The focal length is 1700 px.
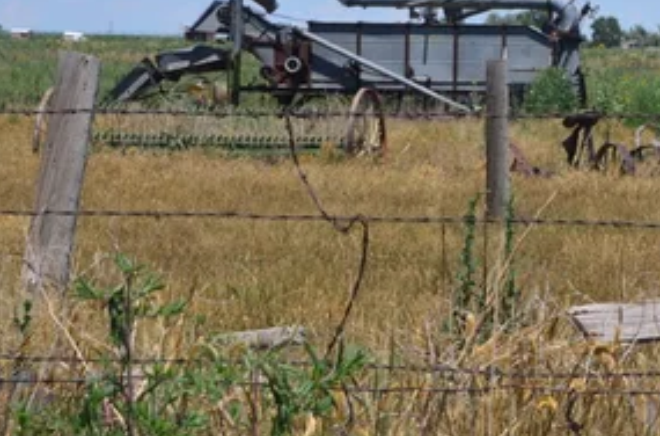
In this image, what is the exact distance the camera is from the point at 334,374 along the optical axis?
376 cm

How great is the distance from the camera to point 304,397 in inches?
150

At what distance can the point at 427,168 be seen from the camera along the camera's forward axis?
15.4 m

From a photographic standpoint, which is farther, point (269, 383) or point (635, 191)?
point (635, 191)

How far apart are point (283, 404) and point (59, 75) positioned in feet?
8.99

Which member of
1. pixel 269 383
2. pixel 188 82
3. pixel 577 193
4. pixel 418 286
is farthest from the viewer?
pixel 188 82

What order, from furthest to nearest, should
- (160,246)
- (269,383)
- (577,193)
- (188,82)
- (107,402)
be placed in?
1. (188,82)
2. (577,193)
3. (160,246)
4. (107,402)
5. (269,383)

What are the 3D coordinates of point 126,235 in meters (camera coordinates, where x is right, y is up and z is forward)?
(-1.37, -0.11, 11.62)

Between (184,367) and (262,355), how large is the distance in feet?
1.19

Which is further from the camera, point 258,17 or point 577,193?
point 258,17

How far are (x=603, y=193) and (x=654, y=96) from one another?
11.7 metres

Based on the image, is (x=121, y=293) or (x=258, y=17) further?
(x=258, y=17)

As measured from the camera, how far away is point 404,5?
88.5 feet

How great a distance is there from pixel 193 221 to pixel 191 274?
265 cm

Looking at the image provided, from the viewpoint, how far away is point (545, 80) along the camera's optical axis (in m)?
24.5

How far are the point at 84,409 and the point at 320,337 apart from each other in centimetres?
287

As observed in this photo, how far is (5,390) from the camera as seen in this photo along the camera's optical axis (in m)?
4.64

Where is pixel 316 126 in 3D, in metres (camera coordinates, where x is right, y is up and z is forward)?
(-0.14, 0.95, 17.73)

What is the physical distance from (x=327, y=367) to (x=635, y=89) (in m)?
23.6

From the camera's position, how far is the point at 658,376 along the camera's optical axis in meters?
4.57

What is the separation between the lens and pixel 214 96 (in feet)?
68.4

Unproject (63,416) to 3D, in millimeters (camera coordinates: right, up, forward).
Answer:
(-653, -486, 4284)

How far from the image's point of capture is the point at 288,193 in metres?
13.9
